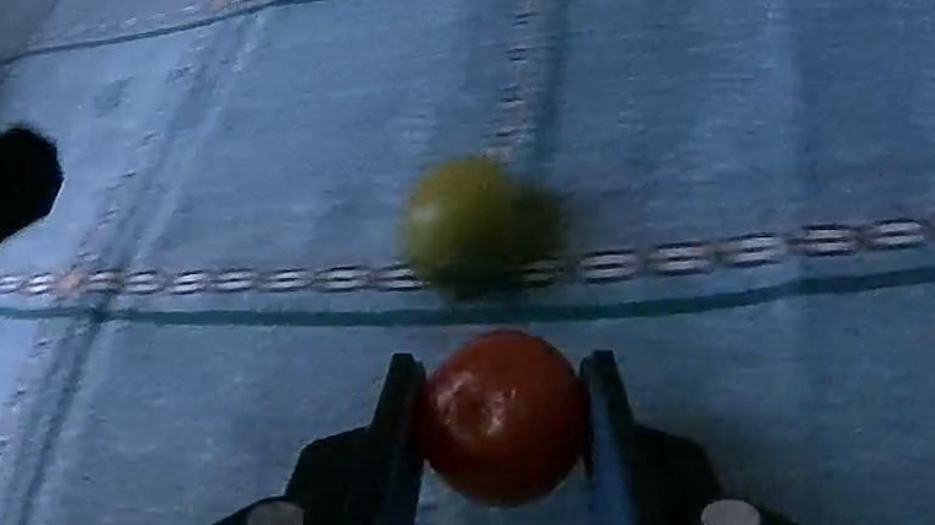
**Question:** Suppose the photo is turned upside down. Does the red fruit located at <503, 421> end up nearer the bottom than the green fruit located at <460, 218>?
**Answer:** no

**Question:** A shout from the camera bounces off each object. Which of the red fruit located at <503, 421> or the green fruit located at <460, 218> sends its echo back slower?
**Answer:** the green fruit

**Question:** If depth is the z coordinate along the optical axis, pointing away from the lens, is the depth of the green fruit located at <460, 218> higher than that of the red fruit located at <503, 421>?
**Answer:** yes

